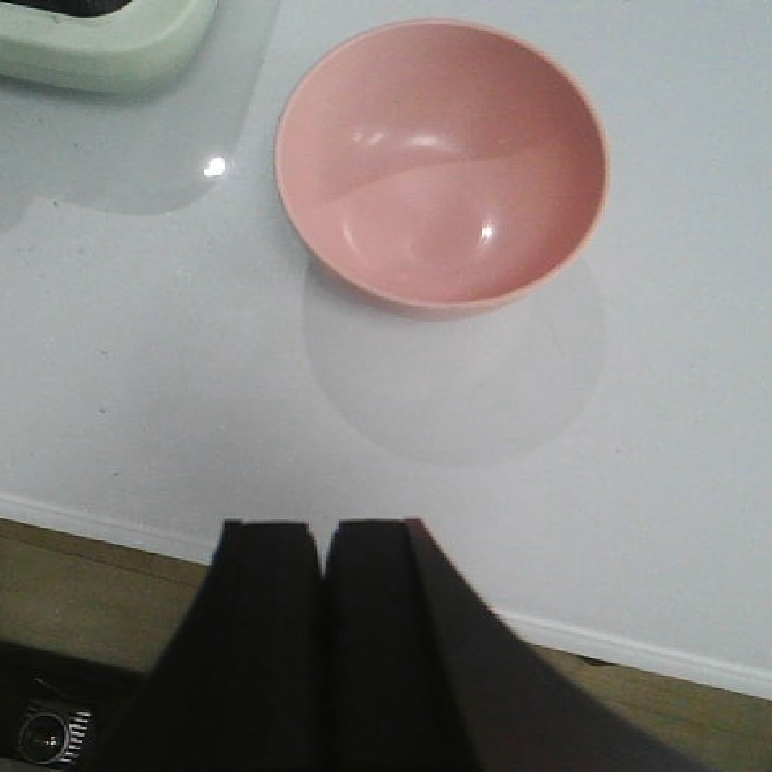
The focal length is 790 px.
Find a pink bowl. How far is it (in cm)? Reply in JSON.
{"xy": [443, 153], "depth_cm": 37.0}
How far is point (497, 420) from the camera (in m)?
0.348
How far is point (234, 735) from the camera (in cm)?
7.0
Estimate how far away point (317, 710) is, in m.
0.075
